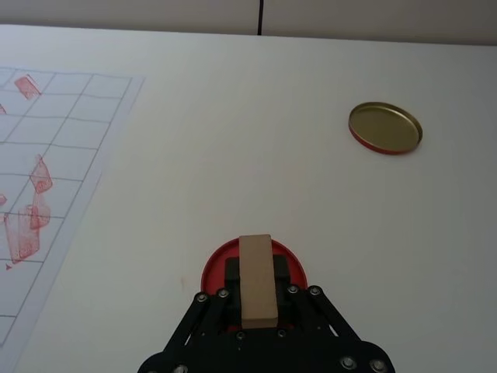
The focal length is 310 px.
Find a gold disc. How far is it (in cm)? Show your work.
Pixel: (386, 128)
Edge pixels: (349, 116), (421, 140)
Size in pixels = sqrt((421 - 349)^2 + (140 - 116)^2) = 76 px
True size: about 7.0 cm
Distance = focal length * true size / size in pixels = 310 * 7.0 / 76 = 28.6 cm
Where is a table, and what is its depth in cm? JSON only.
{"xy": [234, 148], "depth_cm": 27.0}
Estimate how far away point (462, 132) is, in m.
0.299
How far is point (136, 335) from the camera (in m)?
0.199
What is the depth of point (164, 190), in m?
0.245
